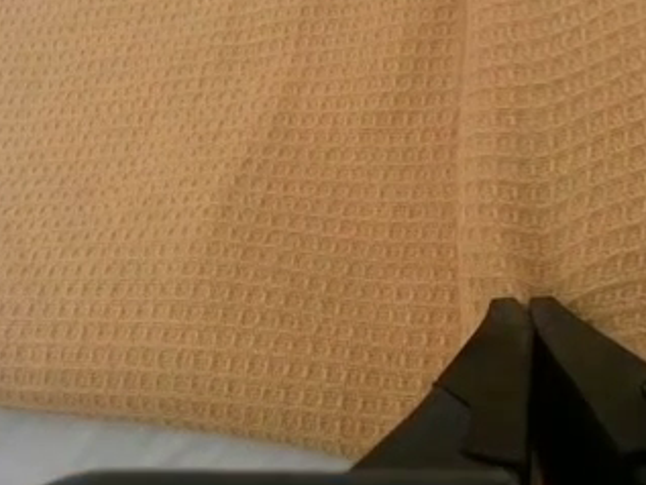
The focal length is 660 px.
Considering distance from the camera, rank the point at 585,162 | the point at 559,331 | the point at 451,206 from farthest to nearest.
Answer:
the point at 451,206
the point at 585,162
the point at 559,331

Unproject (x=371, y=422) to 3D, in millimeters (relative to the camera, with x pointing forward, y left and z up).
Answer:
(123, -9, -33)

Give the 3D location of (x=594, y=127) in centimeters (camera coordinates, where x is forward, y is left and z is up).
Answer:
(10.6, -4.6, 2.0)

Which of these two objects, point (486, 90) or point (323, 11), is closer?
point (486, 90)

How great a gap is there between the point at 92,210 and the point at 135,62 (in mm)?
41

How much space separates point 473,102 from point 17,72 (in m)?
0.131

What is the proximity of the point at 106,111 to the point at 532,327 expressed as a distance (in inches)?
5.00

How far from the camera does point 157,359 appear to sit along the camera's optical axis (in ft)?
0.469

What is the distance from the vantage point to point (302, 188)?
14.5 cm

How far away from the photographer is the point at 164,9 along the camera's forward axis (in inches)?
7.14

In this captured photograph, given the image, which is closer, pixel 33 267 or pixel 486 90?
pixel 486 90

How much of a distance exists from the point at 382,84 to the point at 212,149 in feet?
0.136

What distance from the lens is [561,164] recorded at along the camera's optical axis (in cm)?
10.8

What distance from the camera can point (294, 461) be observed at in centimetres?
12.9

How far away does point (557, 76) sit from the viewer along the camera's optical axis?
4.42 inches

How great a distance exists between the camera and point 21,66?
0.193m

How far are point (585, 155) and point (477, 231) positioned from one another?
0.023 meters

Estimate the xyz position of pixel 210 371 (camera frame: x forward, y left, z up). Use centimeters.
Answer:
(13.8, 2.1, -2.5)

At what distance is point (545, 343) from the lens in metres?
0.082

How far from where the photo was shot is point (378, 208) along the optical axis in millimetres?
137

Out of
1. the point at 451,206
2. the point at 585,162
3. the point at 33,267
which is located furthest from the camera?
the point at 33,267

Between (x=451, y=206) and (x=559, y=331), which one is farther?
(x=451, y=206)

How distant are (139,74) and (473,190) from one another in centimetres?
9.9
